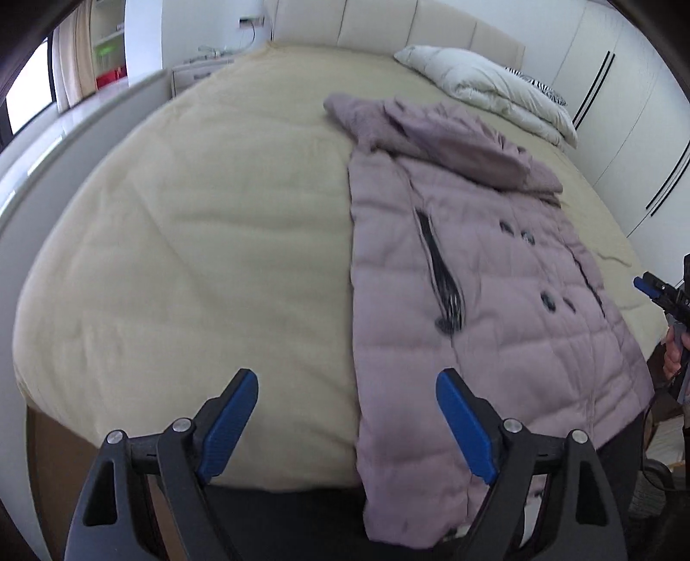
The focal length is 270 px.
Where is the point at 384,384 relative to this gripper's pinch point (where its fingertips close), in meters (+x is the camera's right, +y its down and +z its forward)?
(0.026, 0.024, 0.041)

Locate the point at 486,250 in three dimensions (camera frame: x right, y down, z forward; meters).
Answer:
(0.154, -0.052, 0.258)

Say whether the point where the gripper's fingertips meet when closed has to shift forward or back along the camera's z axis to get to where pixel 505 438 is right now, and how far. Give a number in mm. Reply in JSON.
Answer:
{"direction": "back", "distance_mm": 68}

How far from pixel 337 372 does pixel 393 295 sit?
76 mm

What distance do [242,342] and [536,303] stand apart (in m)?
0.28

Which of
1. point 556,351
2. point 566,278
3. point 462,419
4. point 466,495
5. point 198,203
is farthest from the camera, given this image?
point 566,278

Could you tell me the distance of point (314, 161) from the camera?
0.30m

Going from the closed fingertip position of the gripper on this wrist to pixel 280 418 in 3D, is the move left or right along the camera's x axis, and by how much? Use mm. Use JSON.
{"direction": "left", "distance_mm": 42}

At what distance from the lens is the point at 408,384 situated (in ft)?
0.56

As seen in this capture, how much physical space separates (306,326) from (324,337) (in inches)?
0.63

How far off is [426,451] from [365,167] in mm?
296

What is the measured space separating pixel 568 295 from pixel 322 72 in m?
0.93

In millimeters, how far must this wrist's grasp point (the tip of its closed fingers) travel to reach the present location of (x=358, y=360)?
52

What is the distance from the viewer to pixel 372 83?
0.65 meters

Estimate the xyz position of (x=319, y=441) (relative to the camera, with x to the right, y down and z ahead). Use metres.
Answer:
(-0.017, 0.092, 0.150)

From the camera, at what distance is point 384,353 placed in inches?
7.22

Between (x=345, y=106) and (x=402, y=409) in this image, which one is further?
(x=345, y=106)

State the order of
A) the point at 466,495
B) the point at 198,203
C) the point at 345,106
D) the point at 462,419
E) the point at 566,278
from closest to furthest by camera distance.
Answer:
the point at 462,419, the point at 466,495, the point at 198,203, the point at 566,278, the point at 345,106

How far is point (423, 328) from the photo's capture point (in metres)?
0.20

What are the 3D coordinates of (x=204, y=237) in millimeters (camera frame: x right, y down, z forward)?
(-131, -55, 214)

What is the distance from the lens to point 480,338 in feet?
0.65

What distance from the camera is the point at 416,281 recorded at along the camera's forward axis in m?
0.22

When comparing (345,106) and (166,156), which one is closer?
(166,156)

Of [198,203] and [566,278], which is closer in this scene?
[198,203]

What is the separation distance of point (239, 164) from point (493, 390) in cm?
35.9

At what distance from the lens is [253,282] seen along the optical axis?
202mm

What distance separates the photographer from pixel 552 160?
722 mm
